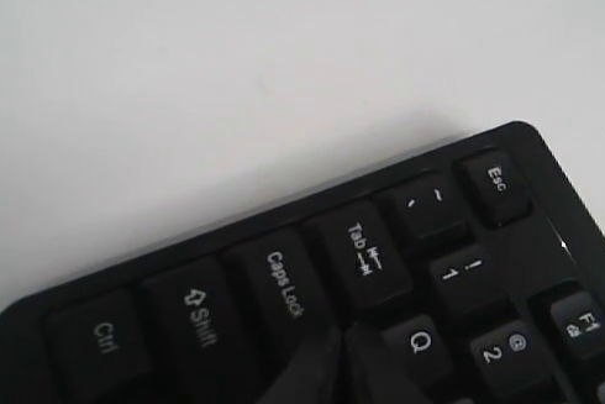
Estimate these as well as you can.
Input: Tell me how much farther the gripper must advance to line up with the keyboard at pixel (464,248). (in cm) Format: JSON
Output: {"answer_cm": 2.7}
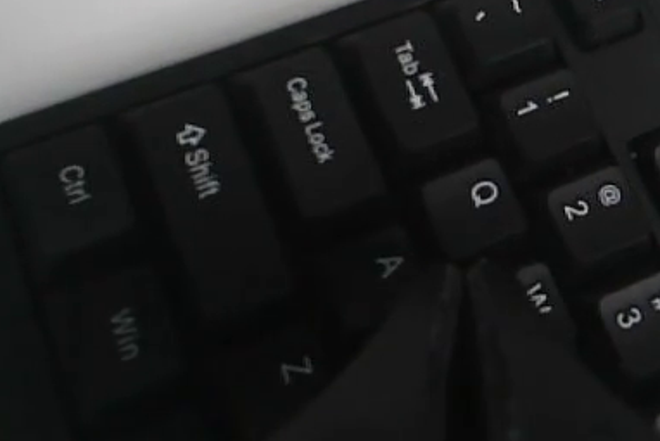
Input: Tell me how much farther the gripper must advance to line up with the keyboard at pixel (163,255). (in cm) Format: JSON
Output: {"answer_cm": 1.7}
